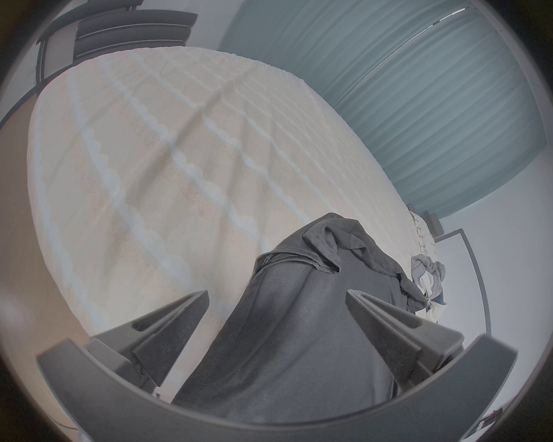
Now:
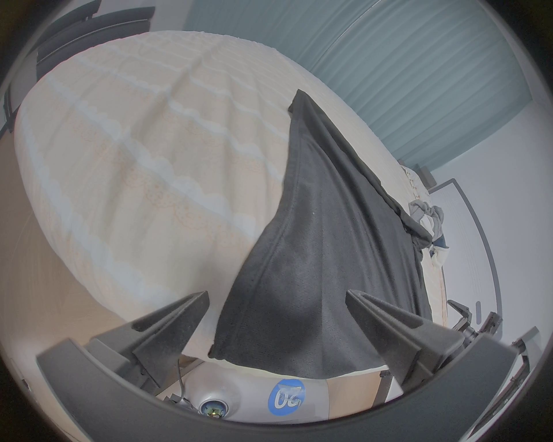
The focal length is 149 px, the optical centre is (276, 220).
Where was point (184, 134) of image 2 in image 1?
[181, 201]
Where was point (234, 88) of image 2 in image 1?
[247, 135]
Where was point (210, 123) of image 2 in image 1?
[211, 187]
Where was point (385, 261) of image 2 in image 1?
hidden
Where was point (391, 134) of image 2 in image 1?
[405, 178]
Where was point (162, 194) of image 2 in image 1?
[153, 274]
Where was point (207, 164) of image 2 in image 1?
[199, 242]
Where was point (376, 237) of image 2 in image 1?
hidden
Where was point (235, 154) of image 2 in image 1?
[230, 229]
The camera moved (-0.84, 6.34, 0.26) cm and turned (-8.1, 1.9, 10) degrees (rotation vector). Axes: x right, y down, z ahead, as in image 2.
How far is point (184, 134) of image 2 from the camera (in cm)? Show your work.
Same point in image 1: (181, 201)
Lens distortion: too large to triangulate
Estimated depth ≈ 11.7 cm
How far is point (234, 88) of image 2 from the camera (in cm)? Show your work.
Same point in image 1: (247, 135)
Lens distortion: too large to triangulate
Estimated depth ≈ 18.7 cm
